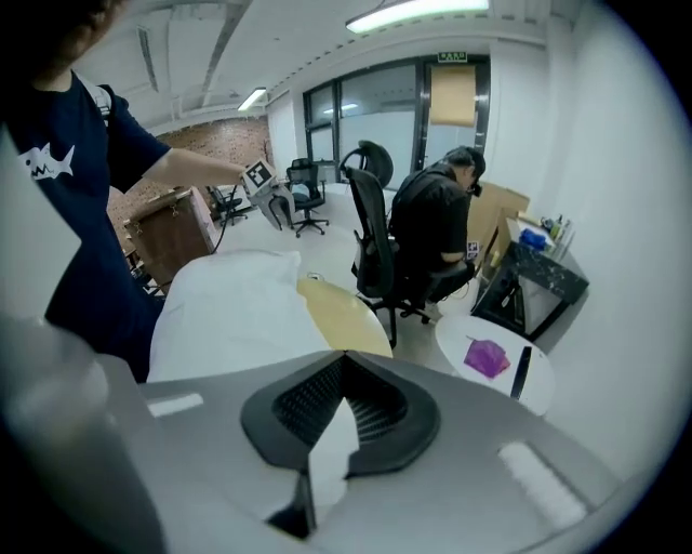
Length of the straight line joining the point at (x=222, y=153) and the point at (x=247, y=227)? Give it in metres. Approximately 2.34 m.
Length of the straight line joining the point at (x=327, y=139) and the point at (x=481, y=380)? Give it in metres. Approximately 4.10 m.
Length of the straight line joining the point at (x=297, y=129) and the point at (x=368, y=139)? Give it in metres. Approximately 1.80 m.
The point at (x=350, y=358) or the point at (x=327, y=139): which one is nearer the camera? The closer one is the point at (x=350, y=358).
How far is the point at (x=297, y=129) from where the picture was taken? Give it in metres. Close to 2.87 m.
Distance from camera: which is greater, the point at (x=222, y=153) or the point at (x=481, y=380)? The farther one is the point at (x=222, y=153).
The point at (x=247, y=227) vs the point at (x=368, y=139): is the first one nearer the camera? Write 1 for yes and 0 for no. 0
